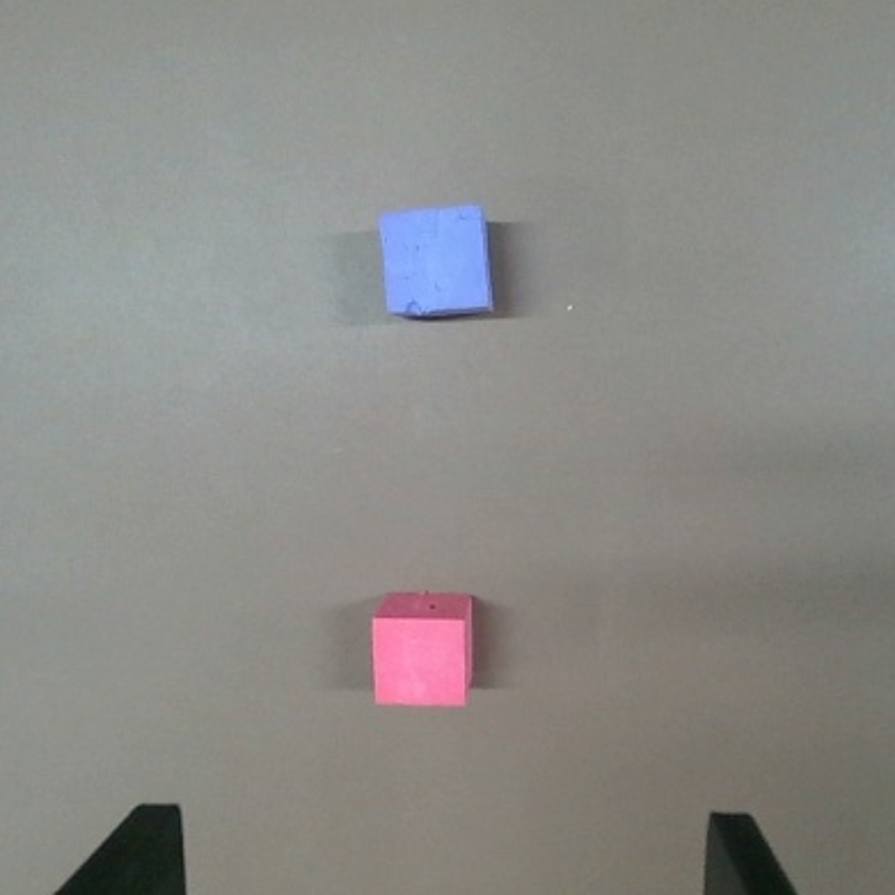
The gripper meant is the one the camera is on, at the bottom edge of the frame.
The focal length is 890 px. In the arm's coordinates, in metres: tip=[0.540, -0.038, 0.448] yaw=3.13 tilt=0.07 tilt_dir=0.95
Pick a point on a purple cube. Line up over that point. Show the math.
Purple cube: at (438, 259)
Where the gripper would land: (515, 520)
Gap right in the image ~ -0.041 m
Gap up in the image ~ 0.165 m
Image right, in the arm's axes = (cos(yaw), sin(yaw)) = (cos(3.13), sin(3.13)) = (-1.000, 0.012)
Image up, in the arm's axes = (-sin(yaw), cos(yaw)) = (-0.012, -1.000)
Move = gap right * image right + gap up * image up = -0.041 * (-1.000, 0.012) + 0.165 * (-0.012, -1.000) = (0.039, -0.165) m
Target = tip + move = (0.540, -0.038) + (0.039, -0.165) = (0.579, -0.203) m
Distance to move = sqrt(0.039**2 + (-0.165)**2) = 0.170 m
Lined up to begin with (within 0.02 m)? 0.170 >= 0.02, so no
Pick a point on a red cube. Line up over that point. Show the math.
Red cube: at (424, 653)
Where the gripper would land: (515, 520)
Gap right in the image ~ -0.058 m
Gap up in the image ~ -0.079 m
Image right, in the arm's axes = (cos(yaw), sin(yaw)) = (cos(3.13), sin(3.13)) = (-1.000, 0.012)
Image up, in the arm's axes = (-sin(yaw), cos(yaw)) = (-0.012, -1.000)
Move = gap right * image right + gap up * image up = -0.058 * (-1.000, 0.012) + (-0.079) * (-0.012, -1.000) = (0.059, 0.078) m
Target = tip + move = (0.540, -0.038) + (0.059, 0.078) = (0.599, 0.040) m
Distance to move = sqrt(0.059**2 + 0.078**2) = 0.098 m
Lined up to begin with (within 0.02 m)? 0.098 >= 0.02, so no
